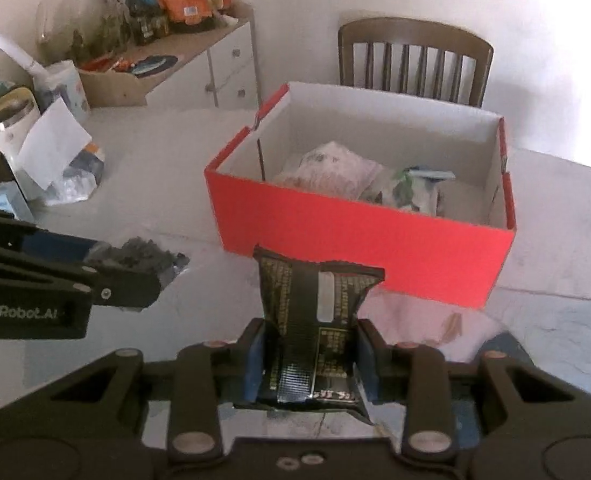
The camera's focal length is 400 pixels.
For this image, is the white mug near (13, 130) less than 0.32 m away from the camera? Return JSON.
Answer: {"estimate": false}
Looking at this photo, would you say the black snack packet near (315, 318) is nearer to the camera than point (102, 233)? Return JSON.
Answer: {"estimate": true}
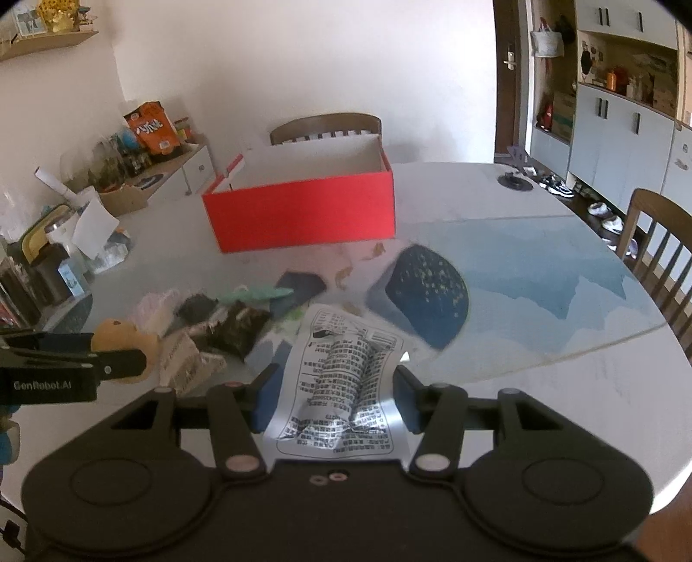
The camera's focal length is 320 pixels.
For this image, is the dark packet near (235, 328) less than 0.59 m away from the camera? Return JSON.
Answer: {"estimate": true}
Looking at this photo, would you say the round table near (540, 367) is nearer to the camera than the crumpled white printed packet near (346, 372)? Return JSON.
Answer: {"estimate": false}
